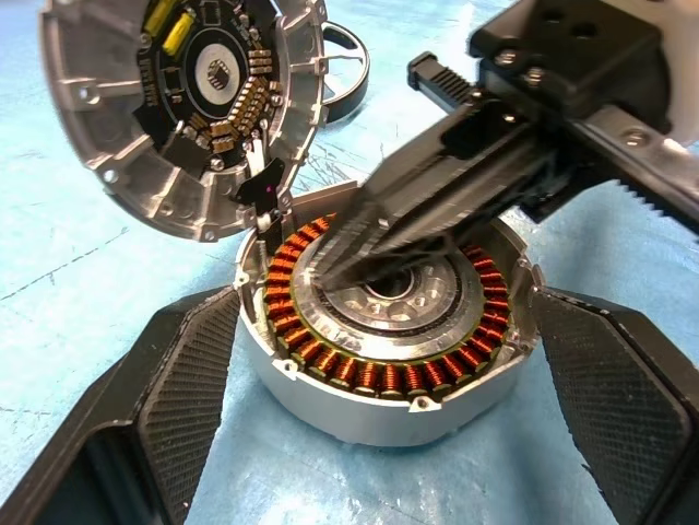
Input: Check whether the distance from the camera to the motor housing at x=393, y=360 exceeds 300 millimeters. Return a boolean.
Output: false
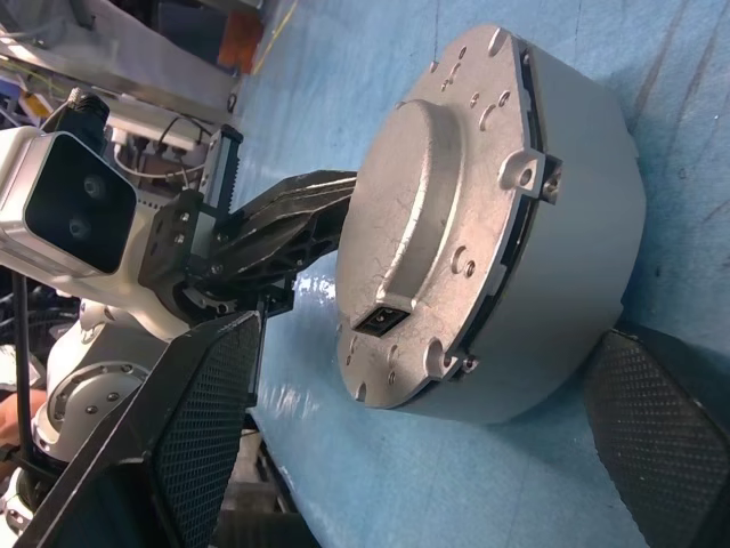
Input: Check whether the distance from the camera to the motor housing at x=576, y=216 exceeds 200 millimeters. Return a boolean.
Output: false
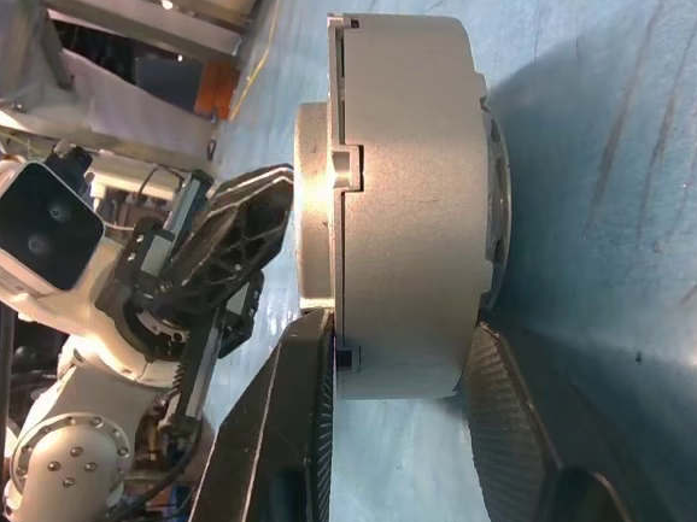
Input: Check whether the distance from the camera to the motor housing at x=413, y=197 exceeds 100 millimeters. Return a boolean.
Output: false
